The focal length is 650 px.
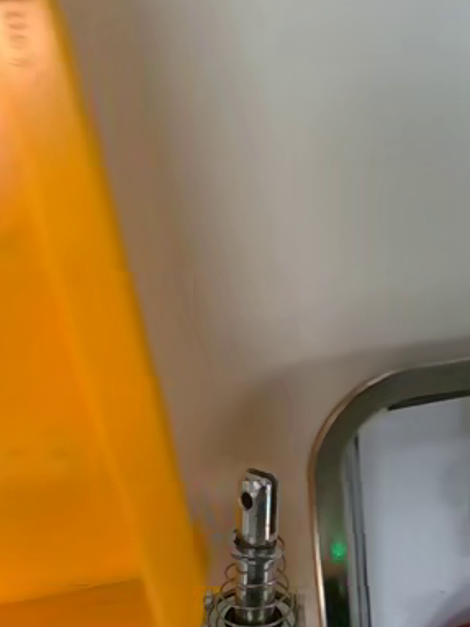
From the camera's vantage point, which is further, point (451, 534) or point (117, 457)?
point (451, 534)

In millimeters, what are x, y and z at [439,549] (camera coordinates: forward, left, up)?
(253, -83, -96)

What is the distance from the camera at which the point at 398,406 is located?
228mm

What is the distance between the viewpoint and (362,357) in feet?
0.754

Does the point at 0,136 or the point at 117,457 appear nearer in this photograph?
the point at 117,457

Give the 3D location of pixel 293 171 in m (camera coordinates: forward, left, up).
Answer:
(0.211, -0.019, 0.046)

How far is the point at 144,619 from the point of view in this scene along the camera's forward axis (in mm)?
233

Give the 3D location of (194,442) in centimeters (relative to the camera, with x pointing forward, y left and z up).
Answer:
(23.7, 1.5, -4.8)

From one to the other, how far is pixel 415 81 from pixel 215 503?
0.539ft

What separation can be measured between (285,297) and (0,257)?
0.310ft

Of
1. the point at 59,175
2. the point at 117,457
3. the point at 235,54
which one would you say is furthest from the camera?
the point at 235,54

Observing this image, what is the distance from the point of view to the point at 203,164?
0.687 feet

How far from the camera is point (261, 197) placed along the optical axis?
8.38 inches

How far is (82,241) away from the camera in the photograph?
14.6cm

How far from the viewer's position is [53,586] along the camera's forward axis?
25.0 centimetres

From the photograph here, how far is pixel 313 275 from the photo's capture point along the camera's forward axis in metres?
0.221

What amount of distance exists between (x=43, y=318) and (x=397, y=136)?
0.428 ft

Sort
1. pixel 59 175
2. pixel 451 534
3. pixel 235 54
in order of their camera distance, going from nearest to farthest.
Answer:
1. pixel 59 175
2. pixel 235 54
3. pixel 451 534

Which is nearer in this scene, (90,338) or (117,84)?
(90,338)

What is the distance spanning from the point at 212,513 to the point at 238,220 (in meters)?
0.113

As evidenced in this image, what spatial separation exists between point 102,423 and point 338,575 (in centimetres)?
11.2

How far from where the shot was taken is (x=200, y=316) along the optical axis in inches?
8.80
